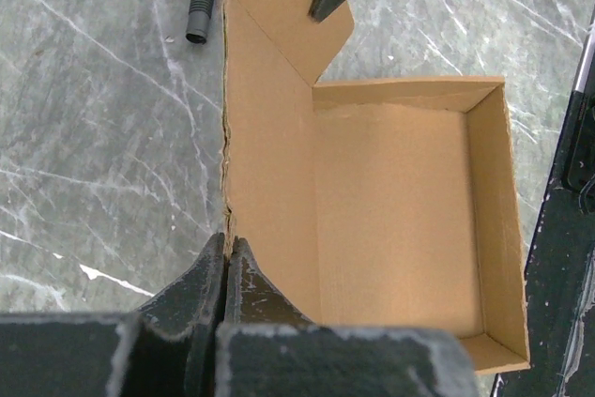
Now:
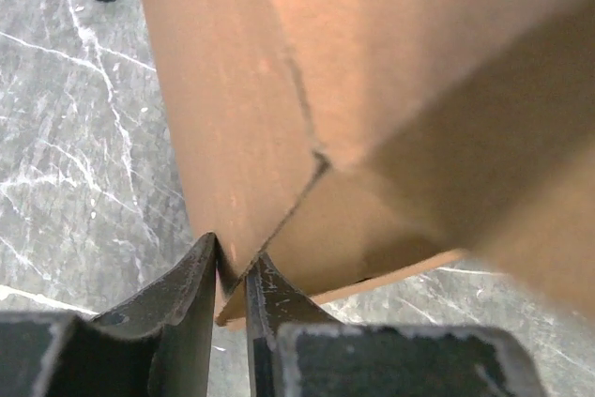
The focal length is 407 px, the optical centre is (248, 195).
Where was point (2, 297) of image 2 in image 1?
[91, 277]
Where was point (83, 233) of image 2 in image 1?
[164, 240]
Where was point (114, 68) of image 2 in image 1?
[198, 107]
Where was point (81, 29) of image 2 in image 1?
[170, 61]
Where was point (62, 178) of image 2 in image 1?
[147, 192]
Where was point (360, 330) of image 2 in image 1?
on the gripper
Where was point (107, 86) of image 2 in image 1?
[191, 122]
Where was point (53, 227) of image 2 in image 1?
[138, 230]
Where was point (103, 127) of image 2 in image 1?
[185, 157]
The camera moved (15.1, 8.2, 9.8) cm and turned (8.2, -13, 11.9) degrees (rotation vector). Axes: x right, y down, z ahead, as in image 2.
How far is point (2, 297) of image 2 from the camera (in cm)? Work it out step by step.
In image 1: (91, 277)
Lens distortion: small
With the camera's turn undone = (91, 277) rotated by (-8.2, 13, -11.9) degrees = (211, 355)
Shift in x = 211 - 2 = 209 px
Pixels from centre = 211 - 248 = -37 px
Depth = (focal length · move right - pixels from centre · move ahead) / shift = (407 · 15.1 - (-37) · 9.8) / 209 = (6145.7 - (-362.6)) / 209 = 6508.3 / 209 = 31.1 cm
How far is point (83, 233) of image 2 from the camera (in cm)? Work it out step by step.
In image 1: (164, 240)
Lens distortion: small
With the camera's turn undone = (164, 240) rotated by (-8.2, 13, -11.9) degrees = (273, 306)
Shift in x = 273 - 83 = 190 px
Pixels from centre = 273 - 248 = 25 px
Depth = (focal length · move right - pixels from centre · move ahead) / shift = (407 · 15.1 - 25 · 9.8) / 190 = (6145.7 - 245) / 190 = 5900.7 / 190 = 31.1 cm
